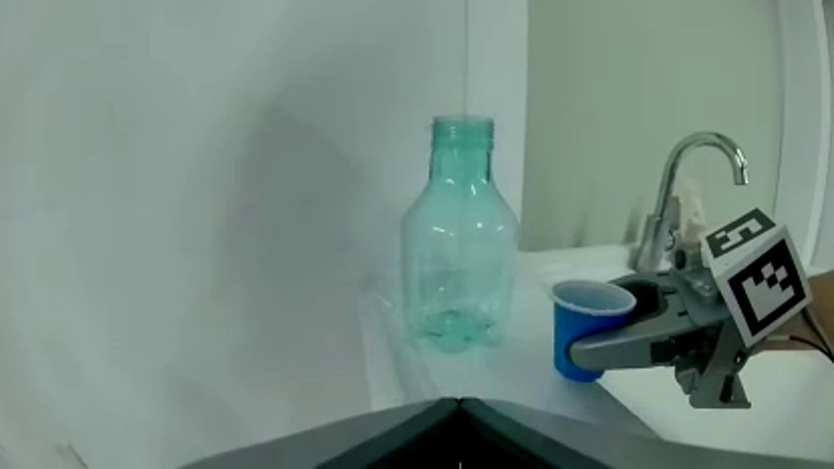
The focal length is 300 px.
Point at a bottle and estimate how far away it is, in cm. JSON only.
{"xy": [462, 230], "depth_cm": 29.0}
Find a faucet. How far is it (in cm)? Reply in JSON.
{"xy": [663, 222], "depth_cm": 47.6}
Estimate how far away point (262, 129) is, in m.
0.335
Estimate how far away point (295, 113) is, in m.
0.341
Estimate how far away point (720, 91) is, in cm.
70.7
